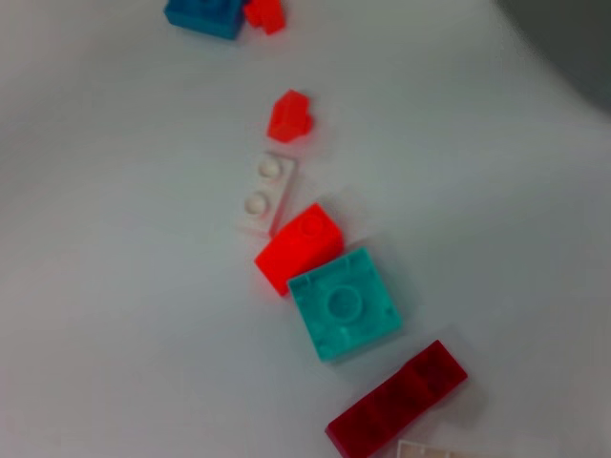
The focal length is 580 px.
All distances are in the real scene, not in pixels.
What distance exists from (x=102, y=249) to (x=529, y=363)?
0.17 m

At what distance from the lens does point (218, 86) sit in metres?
0.26

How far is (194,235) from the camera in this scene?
0.759 ft

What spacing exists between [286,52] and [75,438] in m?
0.18

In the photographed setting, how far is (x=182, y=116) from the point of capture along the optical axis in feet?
0.83

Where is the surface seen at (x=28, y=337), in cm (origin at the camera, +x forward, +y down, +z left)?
(22.4, 4.1, 10.9)

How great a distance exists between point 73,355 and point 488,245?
0.16 metres

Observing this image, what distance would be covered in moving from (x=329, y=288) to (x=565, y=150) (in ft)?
0.35

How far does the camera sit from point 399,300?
0.699ft

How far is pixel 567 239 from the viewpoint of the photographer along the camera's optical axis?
0.21 metres

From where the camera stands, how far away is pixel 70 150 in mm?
252

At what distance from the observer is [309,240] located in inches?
8.27

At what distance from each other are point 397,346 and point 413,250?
37mm

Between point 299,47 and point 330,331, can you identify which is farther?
point 299,47

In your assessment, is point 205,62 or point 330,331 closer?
point 330,331

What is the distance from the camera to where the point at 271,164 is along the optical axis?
22.9 centimetres

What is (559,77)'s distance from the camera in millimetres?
234

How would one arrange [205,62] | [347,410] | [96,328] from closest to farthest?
[347,410] < [96,328] < [205,62]

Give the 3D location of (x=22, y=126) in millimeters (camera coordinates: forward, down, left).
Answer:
(259, -47, 128)

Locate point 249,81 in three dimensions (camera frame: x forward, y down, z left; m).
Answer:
(0.254, -0.066, 0.027)

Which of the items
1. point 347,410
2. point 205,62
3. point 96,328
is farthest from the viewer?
point 205,62
